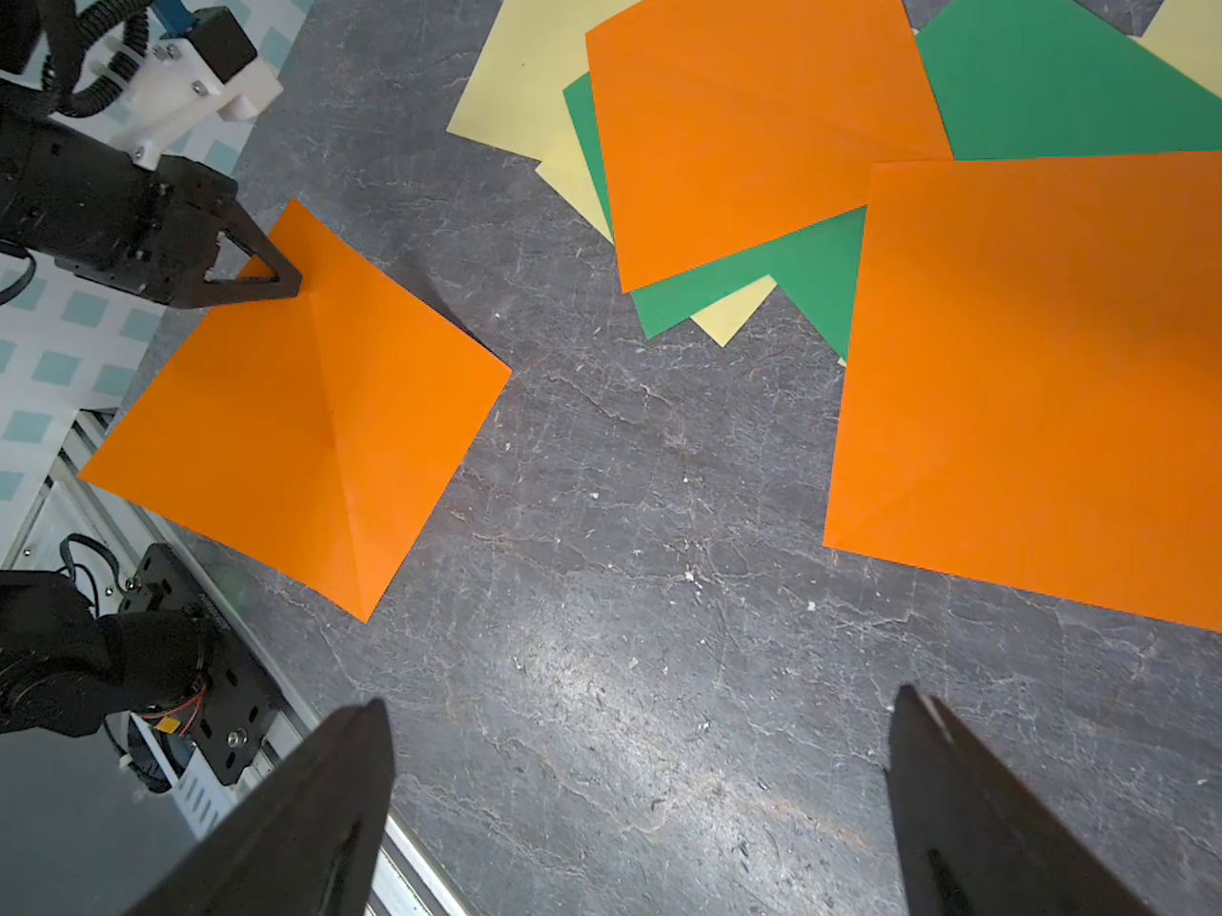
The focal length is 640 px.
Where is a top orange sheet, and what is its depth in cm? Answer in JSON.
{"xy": [758, 76], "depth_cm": 38.9}
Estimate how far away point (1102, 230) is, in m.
0.296
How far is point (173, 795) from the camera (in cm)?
47.8
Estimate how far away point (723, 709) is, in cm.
32.5
